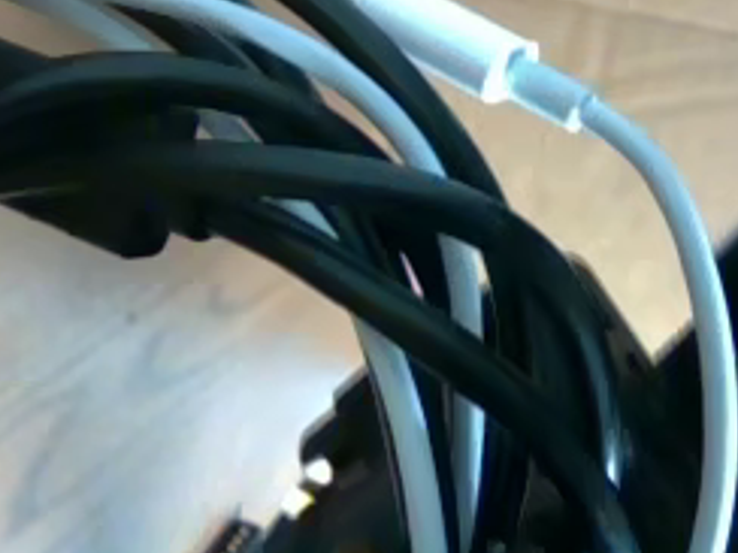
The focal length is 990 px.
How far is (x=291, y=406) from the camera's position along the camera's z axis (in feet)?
2.526

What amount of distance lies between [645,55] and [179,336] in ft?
1.624

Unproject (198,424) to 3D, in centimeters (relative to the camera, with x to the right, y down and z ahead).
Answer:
(-10.0, 8.8, 59.6)

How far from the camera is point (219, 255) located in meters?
0.563

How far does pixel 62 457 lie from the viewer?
0.452 meters

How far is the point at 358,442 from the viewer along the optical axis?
17.3 cm

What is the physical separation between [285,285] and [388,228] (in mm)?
593

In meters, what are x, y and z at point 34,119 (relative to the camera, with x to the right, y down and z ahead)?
(-0.031, -0.015, 0.095)

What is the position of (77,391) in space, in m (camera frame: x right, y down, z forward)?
(-0.129, 0.051, 0.449)

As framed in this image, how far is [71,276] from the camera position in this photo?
0.420 meters

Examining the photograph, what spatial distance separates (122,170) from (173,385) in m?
0.468

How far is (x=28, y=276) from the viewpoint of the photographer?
39.1 cm

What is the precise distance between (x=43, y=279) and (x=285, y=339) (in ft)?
1.061

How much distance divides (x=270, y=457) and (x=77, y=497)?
0.914 ft

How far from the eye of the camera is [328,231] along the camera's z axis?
96 millimetres

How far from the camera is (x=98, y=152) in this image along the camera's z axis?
3.72 inches

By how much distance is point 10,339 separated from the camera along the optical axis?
391 mm

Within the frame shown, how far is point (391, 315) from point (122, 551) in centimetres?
48.7
